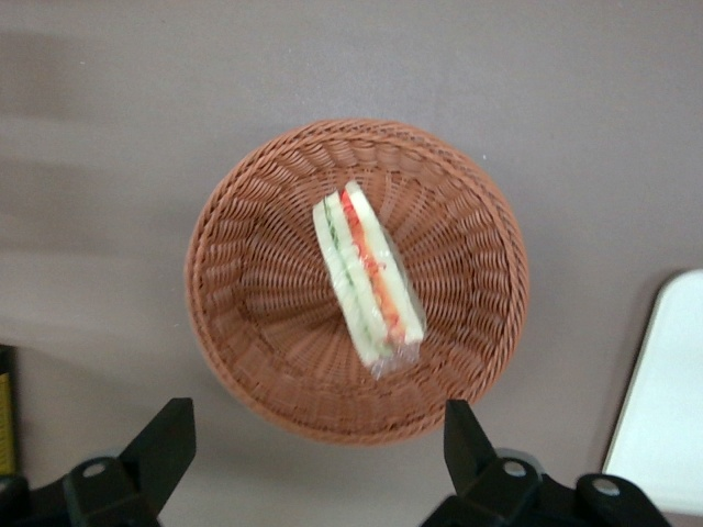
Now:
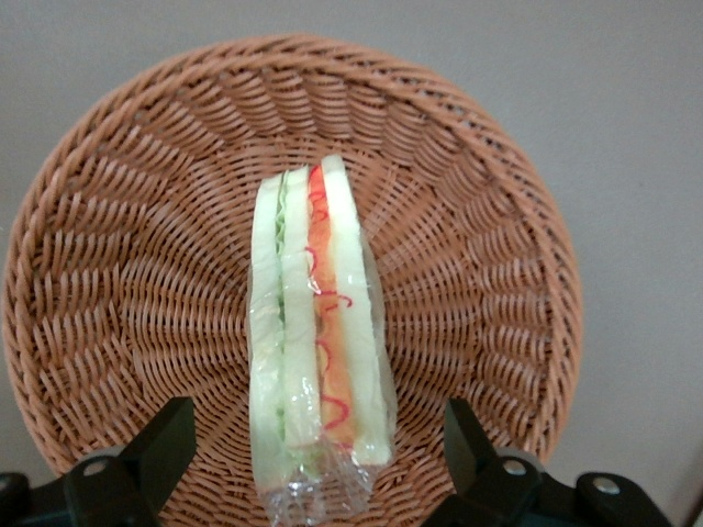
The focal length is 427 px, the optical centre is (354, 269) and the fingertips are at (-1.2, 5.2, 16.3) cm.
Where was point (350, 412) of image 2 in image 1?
[399, 318]
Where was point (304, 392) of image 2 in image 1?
[374, 316]
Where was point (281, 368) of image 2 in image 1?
[360, 308]
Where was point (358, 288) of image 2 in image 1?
[387, 257]
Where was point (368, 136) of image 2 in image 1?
[367, 161]
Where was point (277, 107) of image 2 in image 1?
[309, 161]
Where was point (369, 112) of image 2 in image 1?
[364, 150]
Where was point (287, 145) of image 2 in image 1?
[319, 179]
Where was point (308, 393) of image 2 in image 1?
[376, 316]
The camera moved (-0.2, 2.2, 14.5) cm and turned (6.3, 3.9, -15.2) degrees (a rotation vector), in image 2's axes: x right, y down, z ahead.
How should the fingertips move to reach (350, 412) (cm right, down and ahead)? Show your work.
Same point in image 1: (399, 318)
Lens distortion: small
With the camera's turn undone = (399, 318) rotated by (-6.3, -3.9, 15.2) degrees = (350, 372)
Disparity in y = 372 - 412 = -40 px
Pixels from centre = 372 - 269 = 103 px
Depth = (focal length * move down - pixels from centre * move ahead) / disparity = (427 * 2.2 - 103 * 14.5) / (-40) = (939.4 - 1493.5) / (-40) = -554.1 / (-40) = 13.9 cm
Right of the camera = (x - centre x) * depth / focal length = (350 - 354) * 13.9 / 427 = -0.1 cm
Down from the camera = (y - centre y) * depth / focal length = (412 - 269) * 13.9 / 427 = 4.7 cm
From the fingertips = (right, down, depth) - fingertips = (-0.1, 4.7, 13.9) - (-1.2, 5.2, 16.3) = (1.1, -0.5, -2.4) cm
Between the fingers? maybe
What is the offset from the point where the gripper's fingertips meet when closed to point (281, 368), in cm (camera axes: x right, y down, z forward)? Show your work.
Same point in image 1: (360, 308)
Lens distortion: small
With the camera's turn undone = (360, 308) rotated by (-6.3, -3.9, 15.2) degrees = (314, 352)
Disparity in x = 314 - 281 = 33 px
Pixels from centre = 314 - 354 = -40 px
Depth = (focal length * move right - pixels from centre * move ahead) / disparity = (427 * (-0.2) - (-40) * 14.5) / 33 = (-85.4 - (-580)) / 33 = 494.6 / 33 = 15.0 cm
Right of the camera = (x - centre x) * depth / focal length = (281 - 354) * 15.0 / 427 = -2.6 cm
Down from the camera = (y - centre y) * depth / focal length = (368 - 269) * 15.0 / 427 = 3.5 cm
From the fingertips = (right, down, depth) - fingertips = (-2.6, 3.5, 15.0) - (-1.2, 5.2, 16.3) = (-1.4, -1.7, -1.3) cm
Between the fingers? no
